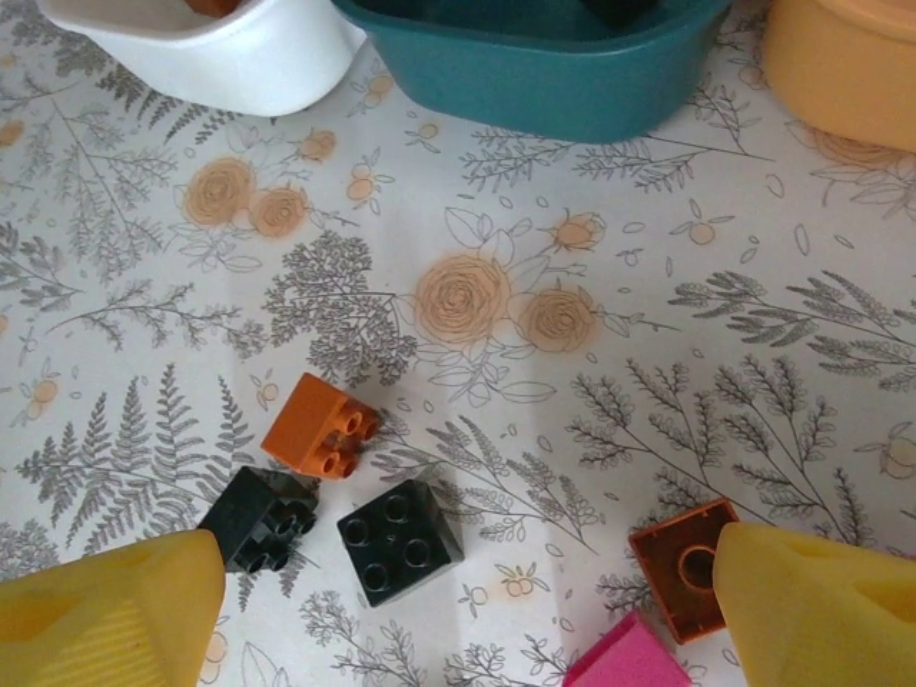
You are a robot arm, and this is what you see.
The gripper-frame move from the fingertips to the white tub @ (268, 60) is 8.4 cm left, 8.1 cm up and 20.3 cm forward.
The hand-frame displacement from the fingertips to the pink brick is 4.4 cm right, 7.0 cm down and 3.1 cm forward.
